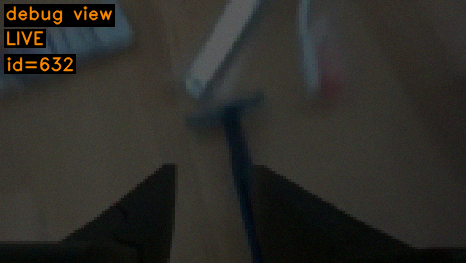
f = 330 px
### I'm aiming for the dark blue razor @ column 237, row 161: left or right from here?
right

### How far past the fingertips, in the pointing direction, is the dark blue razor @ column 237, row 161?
roughly 4 cm

